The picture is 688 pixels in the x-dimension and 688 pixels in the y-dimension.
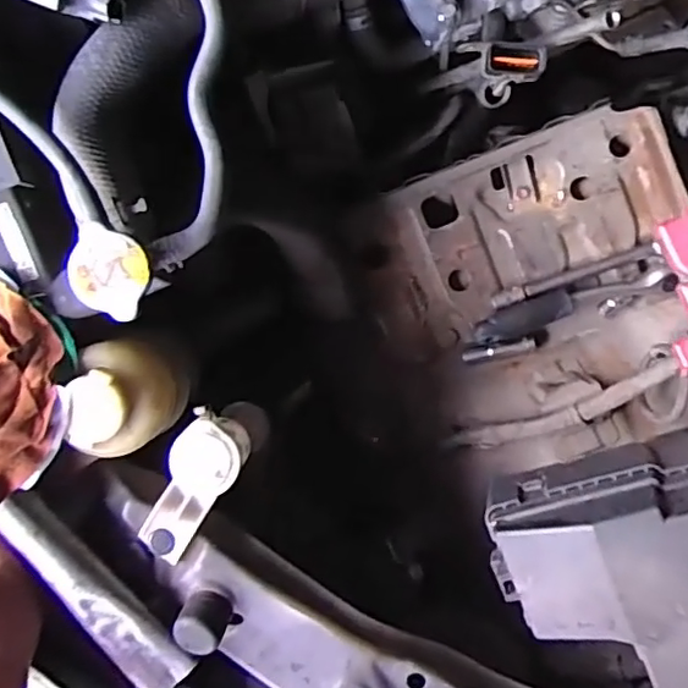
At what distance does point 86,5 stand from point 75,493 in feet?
1.010

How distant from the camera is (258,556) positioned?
0.457m

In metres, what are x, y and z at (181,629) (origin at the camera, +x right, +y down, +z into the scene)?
(-0.098, 0.170, 0.431)

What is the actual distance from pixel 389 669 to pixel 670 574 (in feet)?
0.573

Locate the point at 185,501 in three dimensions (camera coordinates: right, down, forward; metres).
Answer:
(-0.101, 0.099, 0.448)

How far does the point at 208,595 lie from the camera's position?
43.5 cm

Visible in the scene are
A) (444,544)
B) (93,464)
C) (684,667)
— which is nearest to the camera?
(684,667)

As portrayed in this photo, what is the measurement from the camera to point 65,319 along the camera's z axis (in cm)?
42.9

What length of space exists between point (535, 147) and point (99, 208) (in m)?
0.377

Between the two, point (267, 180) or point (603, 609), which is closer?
point (603, 609)

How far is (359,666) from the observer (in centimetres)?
43.7

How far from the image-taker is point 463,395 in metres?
0.622

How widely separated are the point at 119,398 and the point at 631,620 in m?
0.326

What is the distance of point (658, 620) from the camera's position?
1.326 ft

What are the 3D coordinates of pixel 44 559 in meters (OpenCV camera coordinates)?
(-0.179, 0.127, 0.427)

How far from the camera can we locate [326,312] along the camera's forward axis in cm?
58.3

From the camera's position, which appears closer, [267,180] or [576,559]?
[576,559]

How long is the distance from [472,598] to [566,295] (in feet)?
0.860

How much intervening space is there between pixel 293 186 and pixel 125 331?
0.189 m

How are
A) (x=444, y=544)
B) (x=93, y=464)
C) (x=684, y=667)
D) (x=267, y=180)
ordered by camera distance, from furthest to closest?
(x=444, y=544) → (x=267, y=180) → (x=93, y=464) → (x=684, y=667)

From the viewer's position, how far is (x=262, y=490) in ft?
1.842

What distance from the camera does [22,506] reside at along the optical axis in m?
0.416
